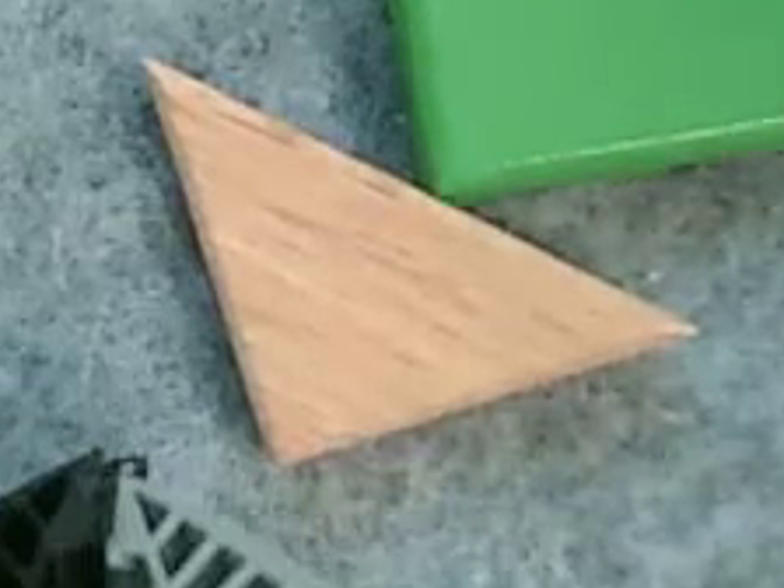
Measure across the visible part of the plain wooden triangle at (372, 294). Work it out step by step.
Real span: about 2.4 cm
Edges: (288, 465), (421, 195)
Span in pixels = sqrt((421 - 288)^2 + (465 - 195)^2) = 301 px
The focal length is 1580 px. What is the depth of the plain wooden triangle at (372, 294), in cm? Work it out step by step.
Depth = focal length * real span / span in pixels = 1580 * 2.4 / 301 = 12.6 cm
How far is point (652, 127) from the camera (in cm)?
12.5
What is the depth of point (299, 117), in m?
0.14
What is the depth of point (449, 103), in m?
0.13
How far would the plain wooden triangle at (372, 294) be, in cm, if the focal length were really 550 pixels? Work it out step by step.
Depth = focal length * real span / span in pixels = 550 * 2.4 / 301 = 4.4 cm
